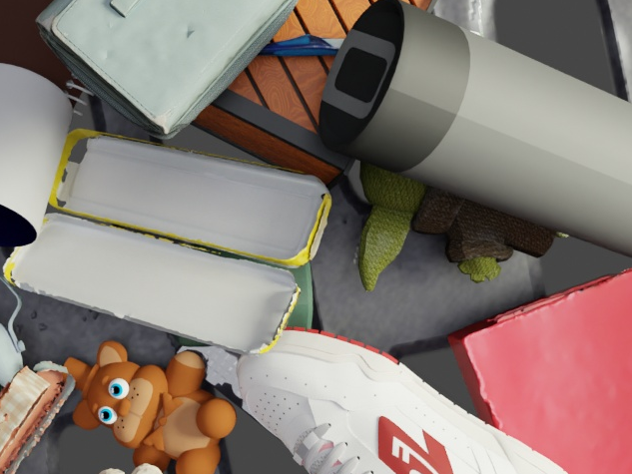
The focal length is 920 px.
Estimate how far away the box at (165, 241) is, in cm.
60.7
